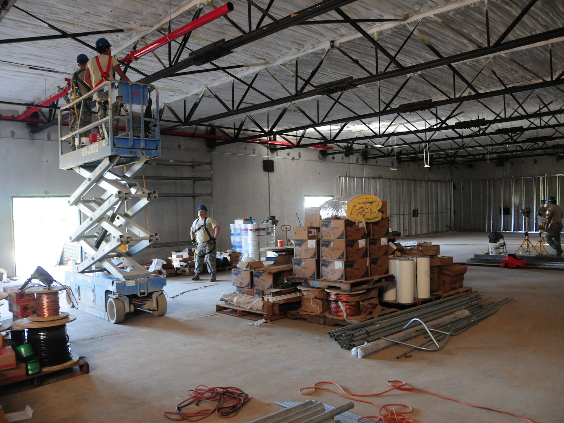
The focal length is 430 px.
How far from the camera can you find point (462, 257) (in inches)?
612

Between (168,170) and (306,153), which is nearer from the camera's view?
(168,170)

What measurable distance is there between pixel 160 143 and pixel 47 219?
9.18 m

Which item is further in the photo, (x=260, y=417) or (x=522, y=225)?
(x=522, y=225)

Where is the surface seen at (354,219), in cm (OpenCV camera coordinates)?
(124, 14, 729)

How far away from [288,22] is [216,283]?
7310 mm

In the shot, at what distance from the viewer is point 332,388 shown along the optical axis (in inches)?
177

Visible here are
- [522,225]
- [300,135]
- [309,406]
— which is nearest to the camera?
[309,406]

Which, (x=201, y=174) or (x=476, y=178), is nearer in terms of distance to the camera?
(x=201, y=174)

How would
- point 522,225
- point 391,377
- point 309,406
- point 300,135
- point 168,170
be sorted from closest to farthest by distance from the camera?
point 309,406 < point 391,377 < point 168,170 < point 300,135 < point 522,225

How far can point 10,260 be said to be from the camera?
1214cm

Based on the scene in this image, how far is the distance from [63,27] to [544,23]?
28.2 feet

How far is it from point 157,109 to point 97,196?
7802 mm

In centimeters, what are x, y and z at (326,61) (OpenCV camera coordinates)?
(101, -340, 971)

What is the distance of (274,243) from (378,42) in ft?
30.0

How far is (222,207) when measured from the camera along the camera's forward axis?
16804 millimetres

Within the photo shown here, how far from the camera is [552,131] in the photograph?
2153cm

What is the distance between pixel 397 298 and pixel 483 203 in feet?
82.7

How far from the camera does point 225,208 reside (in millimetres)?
16915

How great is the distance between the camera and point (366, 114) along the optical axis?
39.8 ft

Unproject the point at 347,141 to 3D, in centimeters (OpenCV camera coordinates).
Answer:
(253, -270, 1650)

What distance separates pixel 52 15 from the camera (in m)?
6.83

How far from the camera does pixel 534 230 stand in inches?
1064
